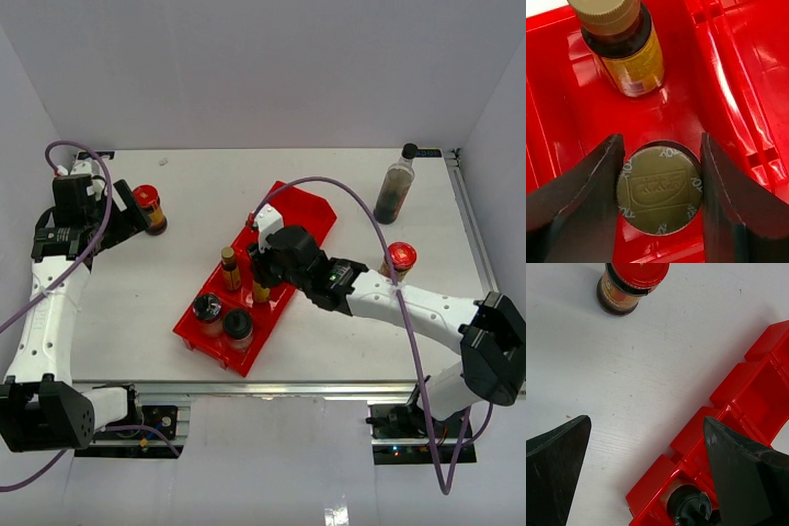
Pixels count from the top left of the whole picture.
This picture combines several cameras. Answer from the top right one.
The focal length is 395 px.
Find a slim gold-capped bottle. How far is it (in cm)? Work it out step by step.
Position in the image: (659, 188)
Opposite edges: (659, 141), (659, 235)
Size in the image = 235 − 141 = 94 px
Real size ≈ 2.9 cm
Distance from the camera = focal length × real size / size in the image = 395 × 2.9 / 94 = 12.2 cm
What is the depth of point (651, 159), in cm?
12.2
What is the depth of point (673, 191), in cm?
12.2
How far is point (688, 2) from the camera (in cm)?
23.3
